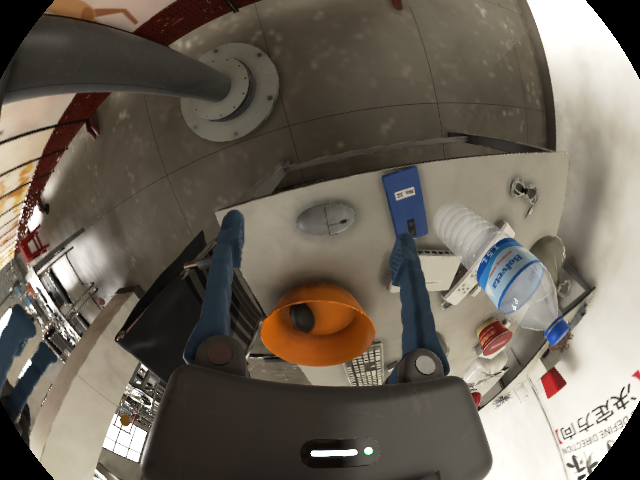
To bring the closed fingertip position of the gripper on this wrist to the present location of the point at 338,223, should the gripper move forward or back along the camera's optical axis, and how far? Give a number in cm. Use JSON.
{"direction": "forward", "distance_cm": 19.7}

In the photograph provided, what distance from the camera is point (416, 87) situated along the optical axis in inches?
32.96

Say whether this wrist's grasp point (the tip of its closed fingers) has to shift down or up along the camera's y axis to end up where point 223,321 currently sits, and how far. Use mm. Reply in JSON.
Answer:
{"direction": "down", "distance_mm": 36}

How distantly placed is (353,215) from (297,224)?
0.103 m

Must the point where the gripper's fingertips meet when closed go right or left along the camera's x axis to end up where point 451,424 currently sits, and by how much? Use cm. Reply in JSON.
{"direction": "right", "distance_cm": 3.7}

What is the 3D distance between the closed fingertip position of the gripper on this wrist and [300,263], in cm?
28.7

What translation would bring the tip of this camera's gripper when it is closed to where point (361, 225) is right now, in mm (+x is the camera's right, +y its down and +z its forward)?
(80, -26, 238)

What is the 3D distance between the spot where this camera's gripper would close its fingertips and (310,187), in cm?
22.2

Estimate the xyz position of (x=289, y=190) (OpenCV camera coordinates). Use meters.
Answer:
(-0.055, -0.090, 0.383)

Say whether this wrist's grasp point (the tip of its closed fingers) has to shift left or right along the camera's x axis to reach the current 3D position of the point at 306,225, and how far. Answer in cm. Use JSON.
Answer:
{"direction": "left", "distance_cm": 2.4}

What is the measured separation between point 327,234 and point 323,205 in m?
0.053

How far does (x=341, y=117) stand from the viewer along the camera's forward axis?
935 mm

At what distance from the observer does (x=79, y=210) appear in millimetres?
1097

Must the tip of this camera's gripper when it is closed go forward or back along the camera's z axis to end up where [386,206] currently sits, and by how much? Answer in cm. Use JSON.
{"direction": "forward", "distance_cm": 21.9}

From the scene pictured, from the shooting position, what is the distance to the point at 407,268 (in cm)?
14.1

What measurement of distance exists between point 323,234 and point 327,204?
5.5cm

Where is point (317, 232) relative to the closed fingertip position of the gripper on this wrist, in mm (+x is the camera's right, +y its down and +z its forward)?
(-5, -11, 208)

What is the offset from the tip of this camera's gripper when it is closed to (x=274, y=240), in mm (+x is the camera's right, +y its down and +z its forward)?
(-92, 3, 253)

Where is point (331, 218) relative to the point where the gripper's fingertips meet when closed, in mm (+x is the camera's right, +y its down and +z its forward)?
(19, -35, 194)

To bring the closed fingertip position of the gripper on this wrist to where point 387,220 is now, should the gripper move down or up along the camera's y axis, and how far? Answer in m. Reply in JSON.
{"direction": "up", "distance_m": 0.036}
